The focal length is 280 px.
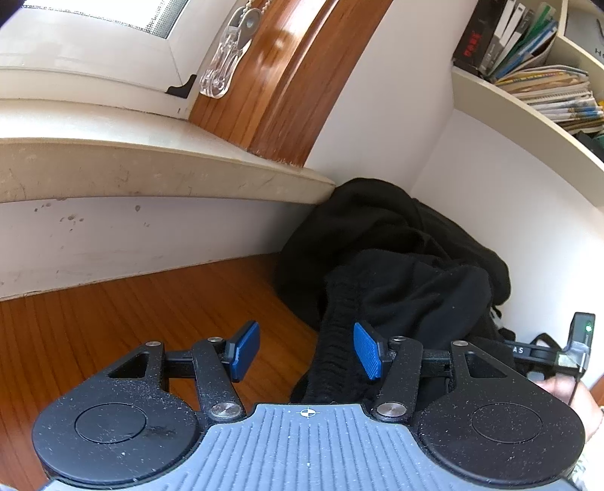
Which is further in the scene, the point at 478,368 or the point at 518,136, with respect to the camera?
the point at 518,136

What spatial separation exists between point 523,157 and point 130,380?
2.921 ft

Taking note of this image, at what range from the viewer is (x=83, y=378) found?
10.6cm

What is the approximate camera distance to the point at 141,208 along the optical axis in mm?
170

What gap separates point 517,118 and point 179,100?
680 millimetres

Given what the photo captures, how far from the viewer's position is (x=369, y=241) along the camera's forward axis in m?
0.30

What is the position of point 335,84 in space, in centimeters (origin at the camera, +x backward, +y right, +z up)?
(-22.6, 2.7, 15.7)

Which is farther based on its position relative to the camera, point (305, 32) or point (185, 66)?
point (185, 66)

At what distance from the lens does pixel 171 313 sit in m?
0.19

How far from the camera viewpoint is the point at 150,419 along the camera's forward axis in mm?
50

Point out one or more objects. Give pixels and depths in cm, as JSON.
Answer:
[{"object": "sill", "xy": [150, 166], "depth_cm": 12.1}]

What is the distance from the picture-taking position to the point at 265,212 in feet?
0.97

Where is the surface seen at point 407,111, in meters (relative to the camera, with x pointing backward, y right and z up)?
(-0.426, 0.181, 0.251)

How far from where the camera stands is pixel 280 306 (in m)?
0.26

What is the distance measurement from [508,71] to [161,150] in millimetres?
692

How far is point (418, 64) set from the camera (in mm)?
351

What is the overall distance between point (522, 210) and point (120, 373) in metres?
0.87

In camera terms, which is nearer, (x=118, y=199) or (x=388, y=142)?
(x=118, y=199)
